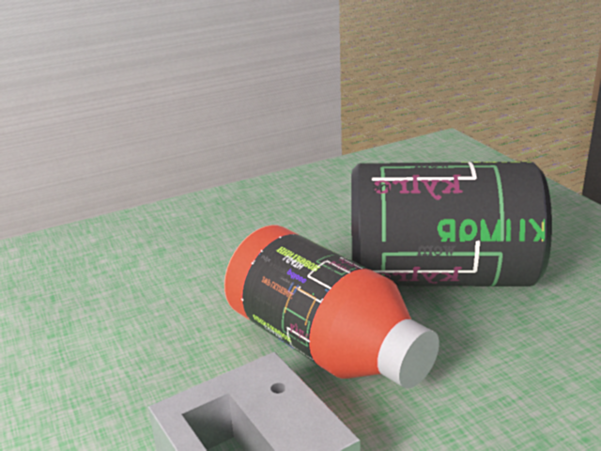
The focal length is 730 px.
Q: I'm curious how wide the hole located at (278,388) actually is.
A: 0.007 m
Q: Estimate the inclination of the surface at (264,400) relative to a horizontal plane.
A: 0°
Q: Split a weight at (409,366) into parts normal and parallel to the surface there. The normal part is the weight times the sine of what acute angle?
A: 0°
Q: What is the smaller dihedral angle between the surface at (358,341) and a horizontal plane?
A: 68°
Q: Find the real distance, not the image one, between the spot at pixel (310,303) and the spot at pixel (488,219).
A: 0.114 m
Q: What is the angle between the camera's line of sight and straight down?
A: 61°
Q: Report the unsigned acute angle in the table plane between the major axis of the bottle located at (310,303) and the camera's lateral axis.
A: 47°
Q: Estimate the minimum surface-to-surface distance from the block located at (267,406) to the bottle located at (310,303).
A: 0.015 m
